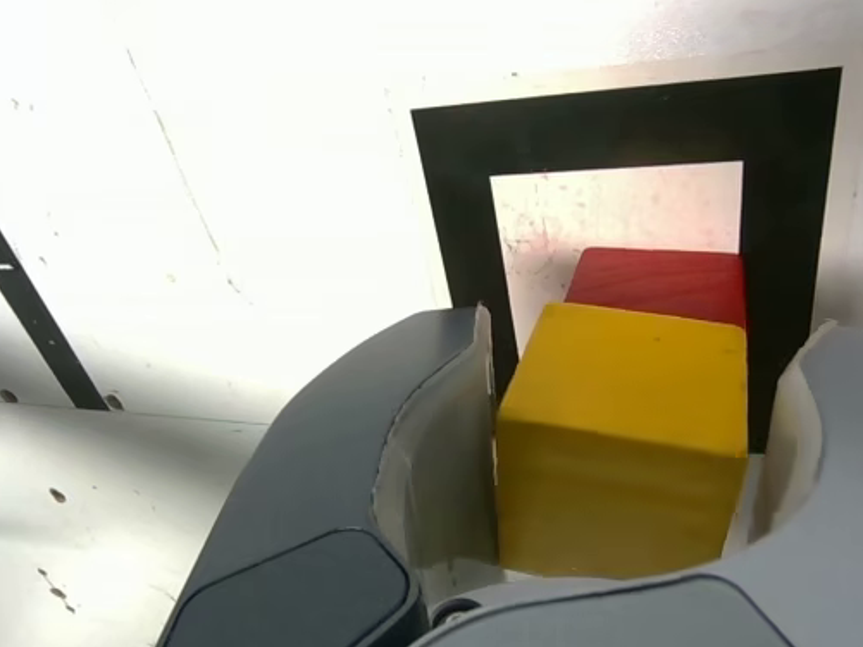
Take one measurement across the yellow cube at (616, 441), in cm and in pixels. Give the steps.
True size ≈ 4.0 cm
Endpoints: (496, 435), (745, 448)
Apparent size = √((745 - 496)² + (448 - 435)²) = 249 px
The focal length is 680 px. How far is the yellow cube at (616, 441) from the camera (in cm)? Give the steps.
Distance = focal length × true size / apparent size = 680 × 4.0 / 249 = 10.9 cm
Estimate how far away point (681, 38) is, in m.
0.14
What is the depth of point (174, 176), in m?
0.20
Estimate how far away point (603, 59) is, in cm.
14.9
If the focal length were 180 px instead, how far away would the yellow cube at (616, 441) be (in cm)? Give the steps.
Distance = focal length × true size / apparent size = 180 × 4.0 / 249 = 2.9 cm
